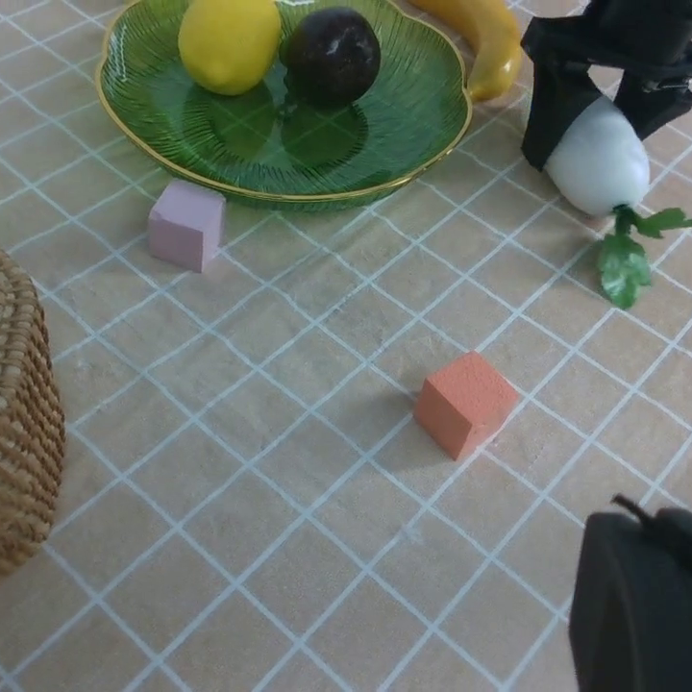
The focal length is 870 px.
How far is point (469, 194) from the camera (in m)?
0.61
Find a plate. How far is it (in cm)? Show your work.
Pixel: (308, 160)
Endpoints: (103, 105), (470, 105)
Apparent span = 470 - 103 = 367 px
Physical span ≈ 24.7 cm
Distance from the camera = focal length · physical span / apparent span = 870 · 24.7 / 367 = 58.6 cm
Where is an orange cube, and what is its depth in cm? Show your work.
Pixel: (465, 400)
Endpoints: (429, 434), (497, 372)
Apparent span = √((497 - 429)² + (434 - 372)²) = 92 px
Physical span ≈ 4.9 cm
Distance from the camera = focal length · physical span / apparent span = 870 · 4.9 / 92 = 46.3 cm
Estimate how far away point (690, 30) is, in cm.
51.4
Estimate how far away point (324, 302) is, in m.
0.53
